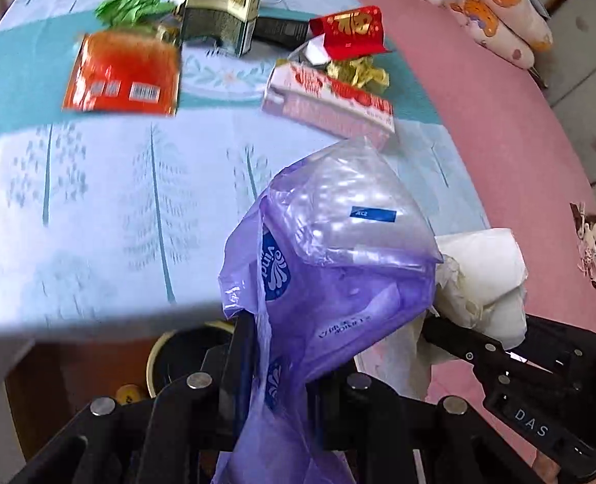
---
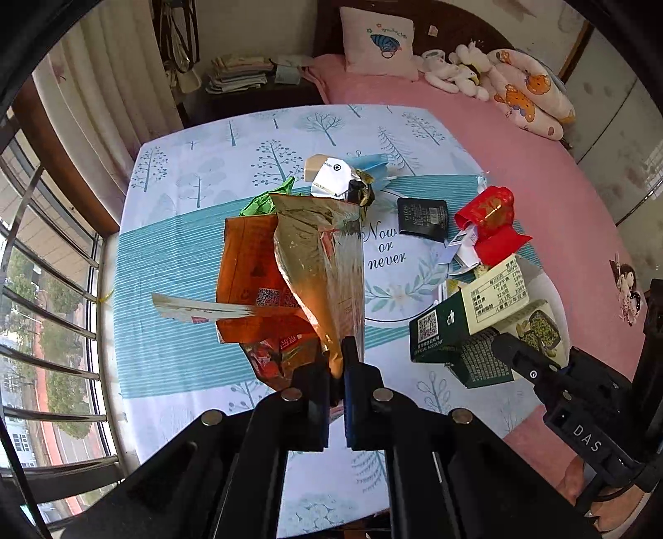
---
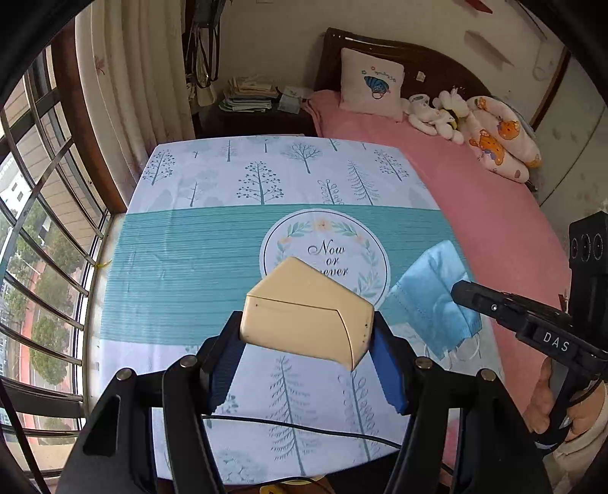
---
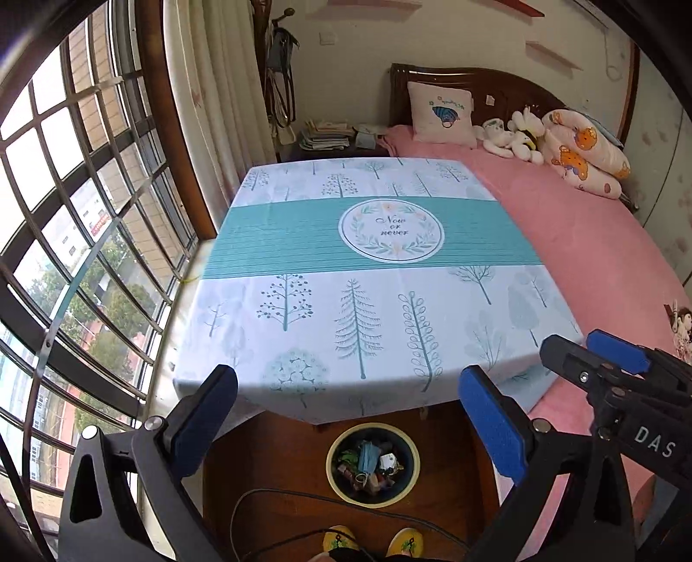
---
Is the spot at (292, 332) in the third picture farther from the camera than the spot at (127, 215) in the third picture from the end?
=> no
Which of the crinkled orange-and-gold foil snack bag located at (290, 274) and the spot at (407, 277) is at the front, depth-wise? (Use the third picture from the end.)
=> the crinkled orange-and-gold foil snack bag located at (290, 274)
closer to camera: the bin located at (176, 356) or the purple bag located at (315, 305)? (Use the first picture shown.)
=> the purple bag
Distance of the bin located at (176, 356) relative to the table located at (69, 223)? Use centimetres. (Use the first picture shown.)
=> about 55.0 cm
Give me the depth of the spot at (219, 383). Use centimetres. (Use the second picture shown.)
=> about 20.9 cm
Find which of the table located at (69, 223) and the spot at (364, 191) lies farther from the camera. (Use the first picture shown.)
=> the table located at (69, 223)
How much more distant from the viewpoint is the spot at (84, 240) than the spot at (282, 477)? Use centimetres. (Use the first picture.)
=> about 13.4 cm
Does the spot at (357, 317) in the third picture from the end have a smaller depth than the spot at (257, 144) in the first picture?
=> yes
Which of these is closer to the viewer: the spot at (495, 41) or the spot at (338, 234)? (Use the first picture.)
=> the spot at (338, 234)
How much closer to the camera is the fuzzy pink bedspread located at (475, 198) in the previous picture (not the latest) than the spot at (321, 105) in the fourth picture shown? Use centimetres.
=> 47.6 cm
